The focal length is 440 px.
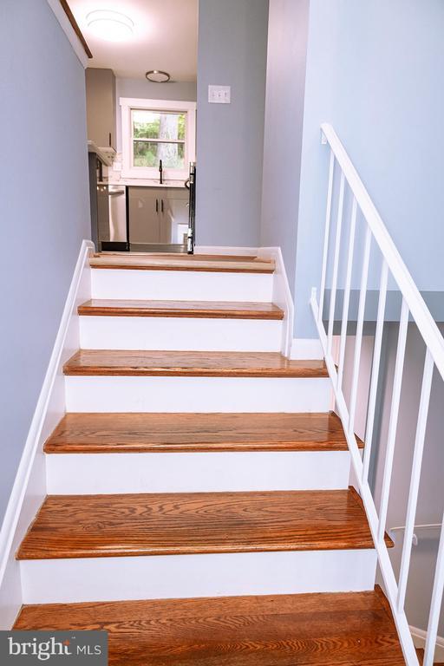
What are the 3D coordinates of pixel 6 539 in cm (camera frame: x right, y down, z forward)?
(-57, 55, 117)

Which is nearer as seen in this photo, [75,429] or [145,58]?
[75,429]

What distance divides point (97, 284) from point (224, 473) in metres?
1.21

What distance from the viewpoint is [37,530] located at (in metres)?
1.30

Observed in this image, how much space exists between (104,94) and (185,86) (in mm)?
1130

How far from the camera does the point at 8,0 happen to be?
1205 millimetres

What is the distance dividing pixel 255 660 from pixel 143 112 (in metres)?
6.58

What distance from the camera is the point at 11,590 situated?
119 cm

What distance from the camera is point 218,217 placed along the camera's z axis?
12.6 feet

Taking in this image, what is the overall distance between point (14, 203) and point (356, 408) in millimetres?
3722

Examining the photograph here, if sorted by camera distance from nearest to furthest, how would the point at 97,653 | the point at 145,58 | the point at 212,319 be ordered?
the point at 97,653 → the point at 212,319 → the point at 145,58

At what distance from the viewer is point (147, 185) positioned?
20.4ft

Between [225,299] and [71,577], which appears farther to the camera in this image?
[225,299]

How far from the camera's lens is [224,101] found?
12.0 feet

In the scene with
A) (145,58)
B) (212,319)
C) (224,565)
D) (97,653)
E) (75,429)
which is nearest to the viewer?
(97,653)

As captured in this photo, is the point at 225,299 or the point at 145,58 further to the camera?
the point at 145,58

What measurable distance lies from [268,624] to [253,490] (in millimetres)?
423

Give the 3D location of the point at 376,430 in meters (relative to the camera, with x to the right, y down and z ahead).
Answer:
(1.36, 0.86, 3.89)

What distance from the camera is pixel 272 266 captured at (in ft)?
7.54

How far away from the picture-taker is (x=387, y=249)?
1.26 m

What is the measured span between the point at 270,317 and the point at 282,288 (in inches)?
6.5

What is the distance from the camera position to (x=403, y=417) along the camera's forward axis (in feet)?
10.7

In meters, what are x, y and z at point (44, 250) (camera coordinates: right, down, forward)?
(-0.62, -0.29, 1.56)
